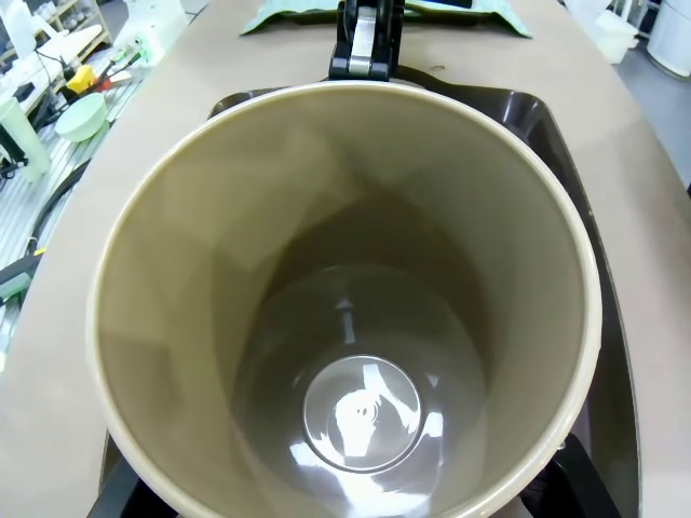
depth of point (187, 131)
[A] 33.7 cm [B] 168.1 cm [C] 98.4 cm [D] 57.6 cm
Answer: A
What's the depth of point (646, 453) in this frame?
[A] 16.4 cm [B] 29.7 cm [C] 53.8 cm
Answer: A
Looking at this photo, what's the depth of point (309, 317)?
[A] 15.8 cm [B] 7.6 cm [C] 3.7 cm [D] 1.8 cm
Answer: A
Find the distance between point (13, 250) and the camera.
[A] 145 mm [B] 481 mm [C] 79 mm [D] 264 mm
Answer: B
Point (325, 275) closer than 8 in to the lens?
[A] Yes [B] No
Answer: A
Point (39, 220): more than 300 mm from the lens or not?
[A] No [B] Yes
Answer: B
